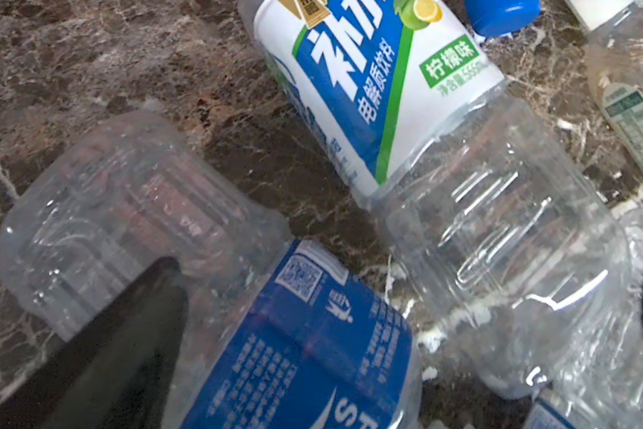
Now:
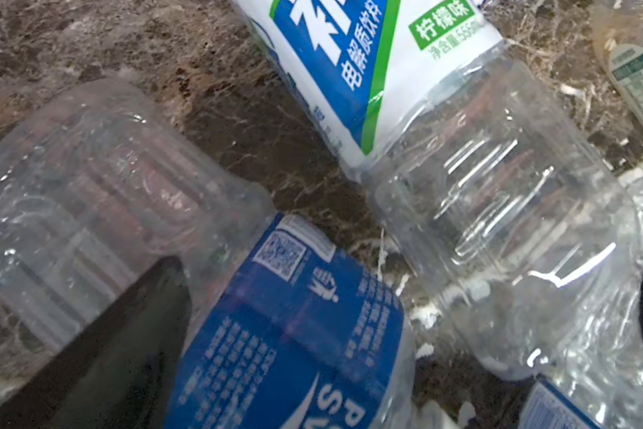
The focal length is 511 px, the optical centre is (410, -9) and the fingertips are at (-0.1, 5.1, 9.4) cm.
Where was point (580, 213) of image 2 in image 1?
[575, 243]
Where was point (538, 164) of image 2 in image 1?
[537, 195]
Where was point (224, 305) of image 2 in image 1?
[249, 323]
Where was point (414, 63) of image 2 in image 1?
[423, 100]
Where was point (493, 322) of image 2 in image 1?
[494, 346]
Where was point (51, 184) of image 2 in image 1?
[91, 208]
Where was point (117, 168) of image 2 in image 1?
[150, 194]
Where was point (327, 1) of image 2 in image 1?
[345, 41]
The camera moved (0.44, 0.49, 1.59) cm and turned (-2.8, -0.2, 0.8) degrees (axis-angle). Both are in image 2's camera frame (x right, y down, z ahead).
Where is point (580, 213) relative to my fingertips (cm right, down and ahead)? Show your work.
In image 1: (575, 243)
Lens distortion: small
Corrected for the turn = (575, 243) rotated by (2.8, 0.2, -0.8) degrees = (577, 211)
Shift in x = 577 - 580 = -3 px, too small to triangulate
Estimated depth ≈ 14.6 cm
Right of the camera ≈ 4.9 cm
Down from the camera ≈ 6.0 cm
Offset = (right, down, depth) - fingertips = (4.9, 6.0, 14.6) - (-0.1, 5.1, 9.4) = (5.0, 0.9, 5.2) cm
If I closed now, would that point be between the fingertips? no
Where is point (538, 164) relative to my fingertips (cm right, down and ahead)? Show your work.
In image 1: (537, 195)
Lens distortion: small
Corrected for the turn = (537, 195) rotated by (2.8, 0.2, -0.8) degrees = (539, 165)
Shift in x = 539 - 538 = 1 px, too small to triangulate
Estimated depth ≈ 14.9 cm
Right of the camera ≈ 3.8 cm
Down from the camera ≈ 4.7 cm
Offset = (right, down, depth) - fingertips = (3.8, 4.7, 14.9) - (-0.1, 5.1, 9.4) = (3.9, -0.4, 5.5) cm
If I closed now, would that point be between the fingertips? no
